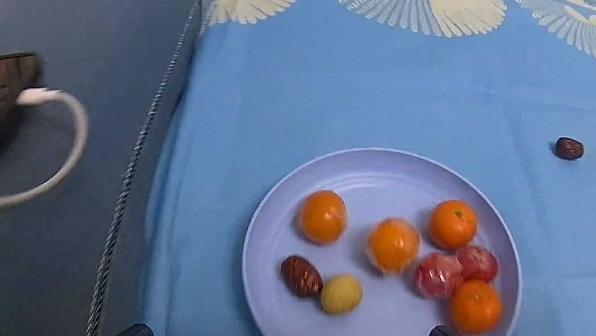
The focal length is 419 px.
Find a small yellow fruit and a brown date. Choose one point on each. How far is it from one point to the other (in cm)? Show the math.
Small yellow fruit: pixel (340, 294), depth ≈ 27.1 cm
Brown date: pixel (301, 277), depth ≈ 28.1 cm
Offset across the image ≈ 2.8 cm
Depth offset = 28.1 - 27.1 = 1.0 cm
Distance = sqrt(offset across the image^2 + depth offset^2) = sqrt(2.8^2 + 1.0^2) = 3.0 cm
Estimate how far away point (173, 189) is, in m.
0.333
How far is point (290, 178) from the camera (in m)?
0.318
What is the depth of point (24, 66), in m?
0.194
